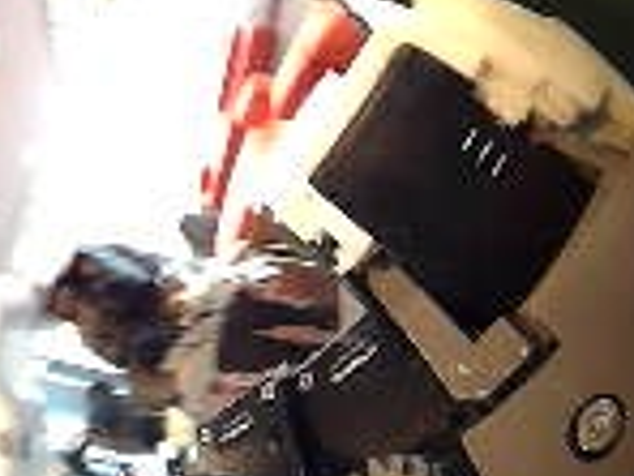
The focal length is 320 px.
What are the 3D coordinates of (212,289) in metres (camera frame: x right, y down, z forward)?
(-0.092, 0.049, 0.289)

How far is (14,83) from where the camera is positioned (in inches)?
72.86

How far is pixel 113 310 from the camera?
9.45 inches

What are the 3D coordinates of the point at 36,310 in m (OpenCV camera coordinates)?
(-0.304, 0.100, 0.275)

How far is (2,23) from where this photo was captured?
4.518 ft

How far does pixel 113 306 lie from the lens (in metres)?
0.241

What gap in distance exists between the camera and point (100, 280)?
24.8cm

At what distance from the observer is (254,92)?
246.1 cm

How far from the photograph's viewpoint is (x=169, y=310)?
0.270m

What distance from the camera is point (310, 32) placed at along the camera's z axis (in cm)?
146.6

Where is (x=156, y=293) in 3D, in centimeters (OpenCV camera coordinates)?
(-14.0, 5.5, 27.1)

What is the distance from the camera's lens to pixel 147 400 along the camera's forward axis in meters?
0.249
